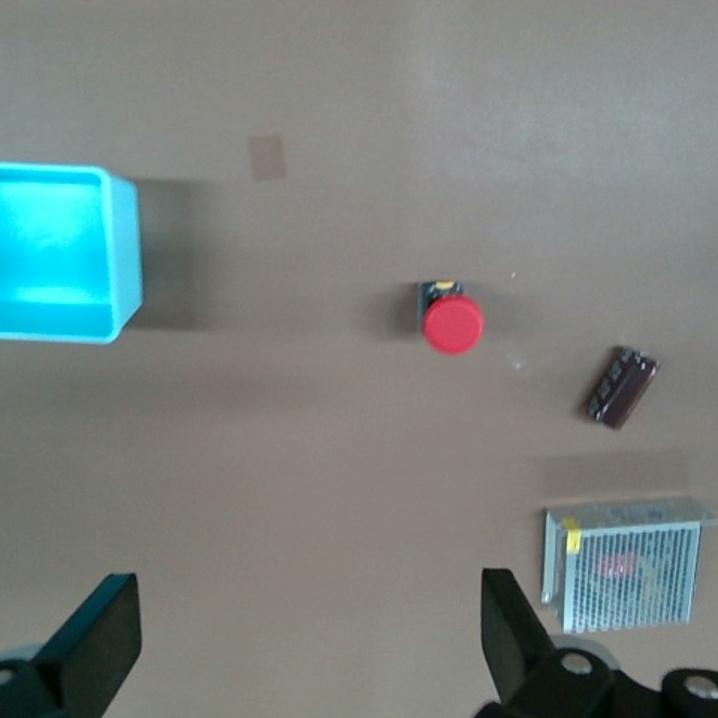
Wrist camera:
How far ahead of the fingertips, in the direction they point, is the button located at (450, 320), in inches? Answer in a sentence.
Along where the gripper points, the separation between its tips and the button located at (450, 320) is 8.2 inches.
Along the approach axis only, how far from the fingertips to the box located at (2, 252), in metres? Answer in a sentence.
Only counting the approach direction, the box located at (2, 252) is forward of the fingertip plane by 0.269 metres.
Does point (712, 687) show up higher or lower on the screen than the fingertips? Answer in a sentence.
Point (712, 687) is lower in the photo.
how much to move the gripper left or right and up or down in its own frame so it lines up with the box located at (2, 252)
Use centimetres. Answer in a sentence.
To center the box located at (2, 252) on the tool axis, the gripper moves 24.6 centimetres left and 12.2 centimetres up.
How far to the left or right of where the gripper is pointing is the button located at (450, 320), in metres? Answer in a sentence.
The lateral shift required before the jaws line up with the button located at (450, 320) is 0.074 metres right.
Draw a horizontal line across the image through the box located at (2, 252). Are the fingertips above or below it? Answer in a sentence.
The fingertips appear below the box located at (2, 252) in the image.
